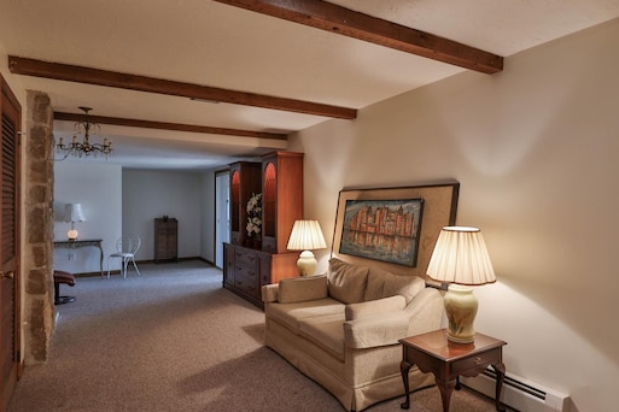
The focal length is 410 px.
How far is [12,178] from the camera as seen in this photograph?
3.11 m

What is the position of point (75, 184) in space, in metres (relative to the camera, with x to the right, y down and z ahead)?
(-4.43, -0.41, 7.97)

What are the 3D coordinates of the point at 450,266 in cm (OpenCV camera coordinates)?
(92, 39, 261)

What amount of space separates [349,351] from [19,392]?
2.48m

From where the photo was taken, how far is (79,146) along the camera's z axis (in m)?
5.21

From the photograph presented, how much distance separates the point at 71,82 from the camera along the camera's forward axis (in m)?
3.46

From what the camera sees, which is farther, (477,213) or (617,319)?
(477,213)

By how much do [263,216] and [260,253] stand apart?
0.57 metres

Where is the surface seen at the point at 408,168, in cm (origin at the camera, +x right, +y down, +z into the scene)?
(93, -36, 373)

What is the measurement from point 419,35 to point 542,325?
6.61 ft

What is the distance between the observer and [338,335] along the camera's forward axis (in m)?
2.97

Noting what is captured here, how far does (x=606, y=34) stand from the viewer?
2223mm

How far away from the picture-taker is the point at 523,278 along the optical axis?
106 inches

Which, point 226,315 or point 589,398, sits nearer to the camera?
point 589,398

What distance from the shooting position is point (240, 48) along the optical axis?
277 centimetres

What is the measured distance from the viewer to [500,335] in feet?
9.39

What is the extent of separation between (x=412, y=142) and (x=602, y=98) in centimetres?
162

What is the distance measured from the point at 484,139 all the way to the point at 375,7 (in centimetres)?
140

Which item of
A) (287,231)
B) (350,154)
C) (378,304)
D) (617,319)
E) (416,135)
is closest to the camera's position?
(617,319)

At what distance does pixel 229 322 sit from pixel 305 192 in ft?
6.24

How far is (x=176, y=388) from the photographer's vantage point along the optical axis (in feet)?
10.5

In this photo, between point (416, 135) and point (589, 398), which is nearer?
point (589, 398)

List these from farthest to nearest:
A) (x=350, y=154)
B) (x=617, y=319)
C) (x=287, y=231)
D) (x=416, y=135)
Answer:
(x=287, y=231), (x=350, y=154), (x=416, y=135), (x=617, y=319)
